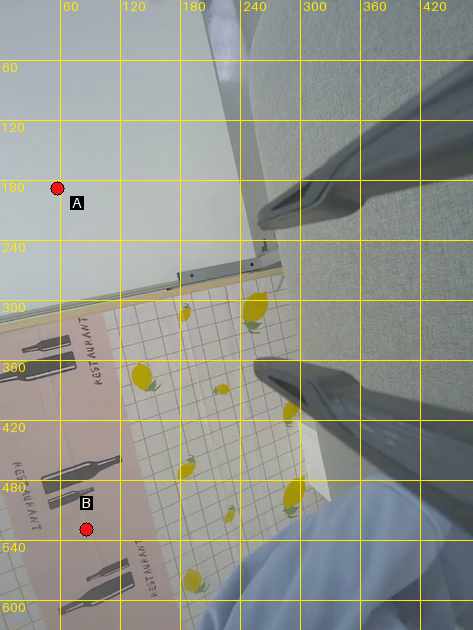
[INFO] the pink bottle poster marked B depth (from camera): 79.3 centimetres
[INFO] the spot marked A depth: 89.5 centimetres
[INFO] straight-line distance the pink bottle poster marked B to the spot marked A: 90.6 centimetres
